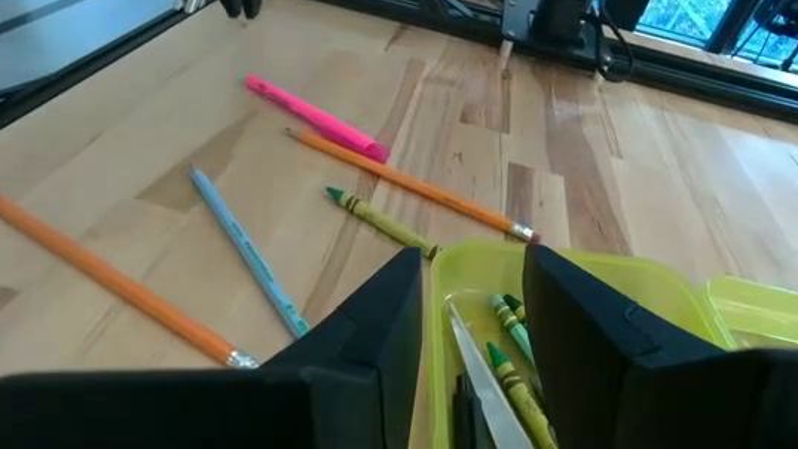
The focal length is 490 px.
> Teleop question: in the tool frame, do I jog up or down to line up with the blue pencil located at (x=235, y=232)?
down
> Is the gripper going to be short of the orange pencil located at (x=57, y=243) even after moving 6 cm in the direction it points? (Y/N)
Y
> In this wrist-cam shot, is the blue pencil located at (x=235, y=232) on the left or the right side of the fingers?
left
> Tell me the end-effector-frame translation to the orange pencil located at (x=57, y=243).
18.8 cm left, 5.2 cm down, 11.2 cm forward
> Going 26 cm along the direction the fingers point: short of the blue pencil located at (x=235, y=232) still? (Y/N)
N
